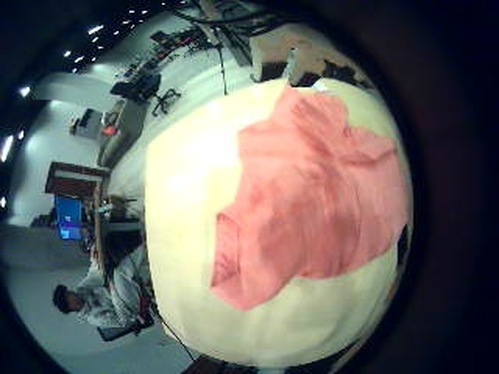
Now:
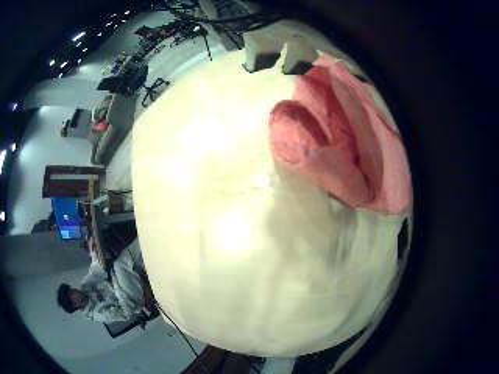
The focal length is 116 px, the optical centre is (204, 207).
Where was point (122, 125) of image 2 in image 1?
[131, 132]
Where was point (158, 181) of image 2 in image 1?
[172, 210]
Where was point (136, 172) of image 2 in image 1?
[149, 195]
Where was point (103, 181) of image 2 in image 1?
[107, 184]
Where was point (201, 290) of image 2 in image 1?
[205, 307]
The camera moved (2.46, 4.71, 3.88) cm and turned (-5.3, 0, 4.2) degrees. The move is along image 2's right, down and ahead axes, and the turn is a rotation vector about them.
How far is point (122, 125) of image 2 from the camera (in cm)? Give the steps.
Match in image 1: (131, 132)
Lens distortion: too large to triangulate
Depth by eye ≈ 175.6 cm
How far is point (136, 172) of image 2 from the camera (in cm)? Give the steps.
Match in image 1: (149, 195)
Lens distortion: too large to triangulate
Depth by eye ≈ 31.7 cm
